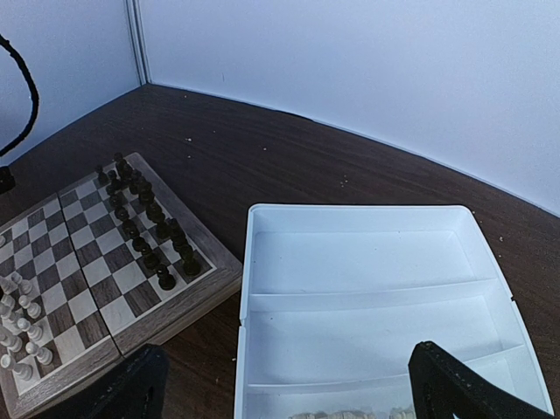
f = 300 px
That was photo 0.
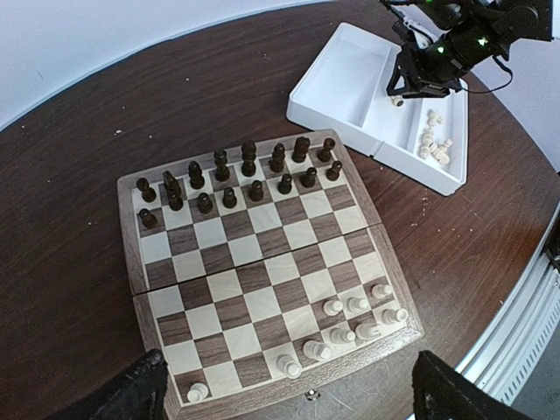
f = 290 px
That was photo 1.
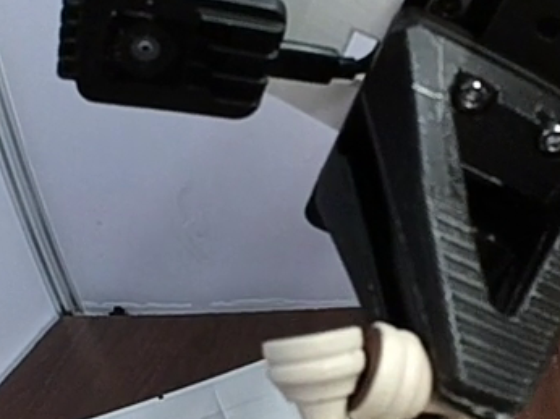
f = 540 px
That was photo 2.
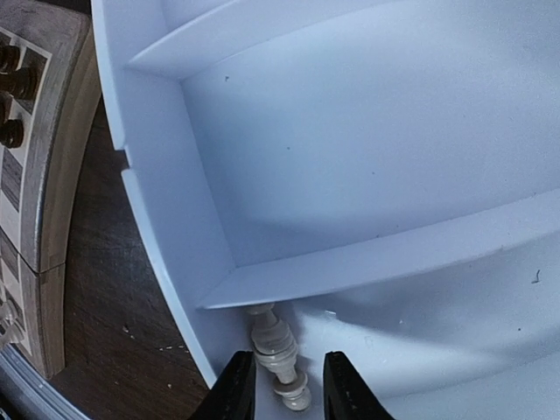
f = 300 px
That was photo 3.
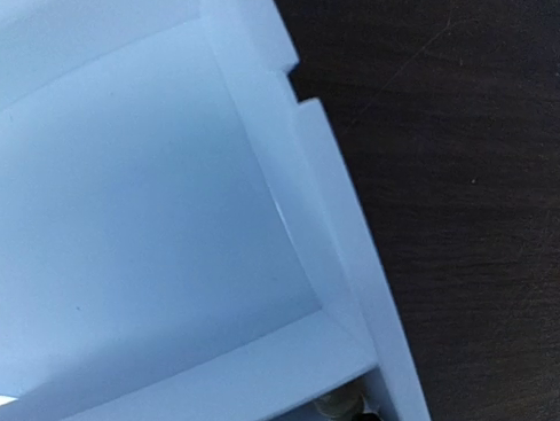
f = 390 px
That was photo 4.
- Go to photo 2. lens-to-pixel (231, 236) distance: 69.7 cm
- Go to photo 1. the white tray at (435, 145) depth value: 41.0 cm
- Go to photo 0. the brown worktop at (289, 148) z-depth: 47.6 cm
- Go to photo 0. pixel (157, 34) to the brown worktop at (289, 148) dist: 52.4 cm
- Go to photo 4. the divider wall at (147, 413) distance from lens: 7.8 cm
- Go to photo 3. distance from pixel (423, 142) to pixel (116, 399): 26.9 cm
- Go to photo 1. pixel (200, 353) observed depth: 25.6 cm
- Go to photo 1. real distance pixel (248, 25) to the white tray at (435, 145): 41.8 cm
